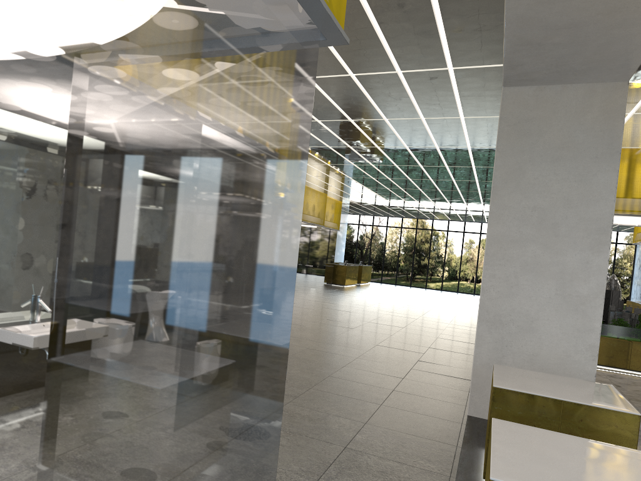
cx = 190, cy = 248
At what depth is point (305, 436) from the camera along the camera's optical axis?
703 centimetres

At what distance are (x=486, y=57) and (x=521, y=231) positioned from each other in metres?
2.93

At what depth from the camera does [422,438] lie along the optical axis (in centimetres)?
738

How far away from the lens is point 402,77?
10.4 m

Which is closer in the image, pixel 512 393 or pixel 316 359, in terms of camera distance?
pixel 512 393

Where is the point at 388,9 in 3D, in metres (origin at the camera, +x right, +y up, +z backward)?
(2.77, 3.34, -7.46)

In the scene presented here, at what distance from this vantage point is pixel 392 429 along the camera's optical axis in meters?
7.63

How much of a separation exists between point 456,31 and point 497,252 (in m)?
3.51

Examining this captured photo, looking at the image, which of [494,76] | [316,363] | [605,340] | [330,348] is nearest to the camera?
[494,76]

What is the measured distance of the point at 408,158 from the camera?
18582 mm

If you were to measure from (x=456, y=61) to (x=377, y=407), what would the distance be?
600 cm

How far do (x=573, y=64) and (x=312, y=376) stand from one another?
21.5ft

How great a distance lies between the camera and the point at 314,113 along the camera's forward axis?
13.6 m

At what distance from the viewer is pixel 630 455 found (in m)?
4.01

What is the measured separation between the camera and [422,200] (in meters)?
31.1

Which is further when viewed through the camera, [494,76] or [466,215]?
[466,215]

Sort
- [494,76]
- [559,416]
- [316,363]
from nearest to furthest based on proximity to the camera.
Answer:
[559,416], [494,76], [316,363]

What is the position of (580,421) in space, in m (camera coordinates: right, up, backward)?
(4.03, -1.79, -5.53)

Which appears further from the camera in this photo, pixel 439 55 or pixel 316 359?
pixel 316 359

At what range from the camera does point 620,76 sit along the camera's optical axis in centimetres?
766

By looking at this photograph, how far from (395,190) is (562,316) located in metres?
20.5

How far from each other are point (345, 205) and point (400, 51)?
31638 millimetres

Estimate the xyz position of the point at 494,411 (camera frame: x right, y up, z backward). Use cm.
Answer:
(336, -180, -591)
